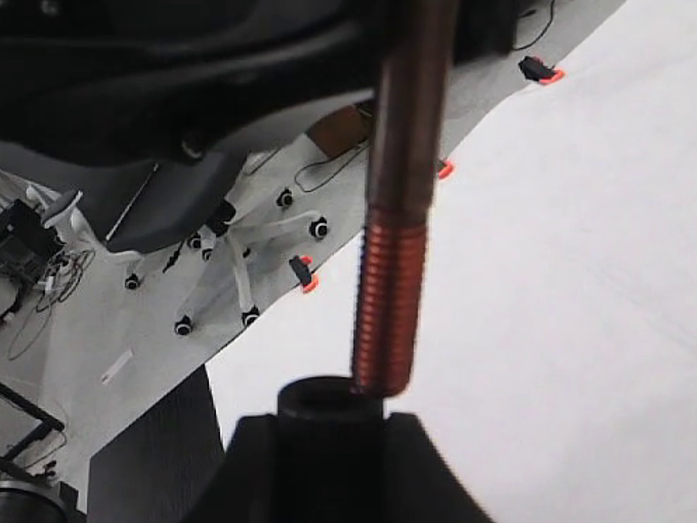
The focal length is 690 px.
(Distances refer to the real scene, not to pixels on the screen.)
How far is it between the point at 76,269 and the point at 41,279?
383 millimetres

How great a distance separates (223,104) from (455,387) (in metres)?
0.40

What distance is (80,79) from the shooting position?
0.10 m

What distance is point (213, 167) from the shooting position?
6.921 feet

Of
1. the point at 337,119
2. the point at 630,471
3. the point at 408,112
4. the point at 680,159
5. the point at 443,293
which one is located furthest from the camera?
the point at 337,119

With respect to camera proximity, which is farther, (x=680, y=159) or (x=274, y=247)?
(x=274, y=247)

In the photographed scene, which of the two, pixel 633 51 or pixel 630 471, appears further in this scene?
pixel 633 51

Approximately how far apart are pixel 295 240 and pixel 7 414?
1.80m

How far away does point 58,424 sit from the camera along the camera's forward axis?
2769 millimetres

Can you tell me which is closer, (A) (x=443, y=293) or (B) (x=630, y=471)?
(B) (x=630, y=471)

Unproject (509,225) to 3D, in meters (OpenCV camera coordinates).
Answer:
(0.128, -0.029, 0.551)

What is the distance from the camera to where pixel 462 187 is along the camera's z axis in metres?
0.62

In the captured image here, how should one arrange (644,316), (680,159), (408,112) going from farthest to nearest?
(680,159) → (644,316) → (408,112)

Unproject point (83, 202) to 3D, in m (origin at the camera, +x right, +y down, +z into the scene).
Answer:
(-0.870, -0.193, 2.232)

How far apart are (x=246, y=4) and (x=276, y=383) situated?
539 millimetres

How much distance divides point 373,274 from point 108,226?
2.42 m

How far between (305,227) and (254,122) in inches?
94.89

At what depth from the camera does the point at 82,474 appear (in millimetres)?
2405

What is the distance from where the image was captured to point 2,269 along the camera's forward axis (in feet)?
13.79

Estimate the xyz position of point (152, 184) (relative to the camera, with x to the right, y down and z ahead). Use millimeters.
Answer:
(-703, -276, 2438)

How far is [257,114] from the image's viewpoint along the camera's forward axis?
0.10 meters

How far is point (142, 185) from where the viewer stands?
240.6 centimetres

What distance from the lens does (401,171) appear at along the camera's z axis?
0.09 meters
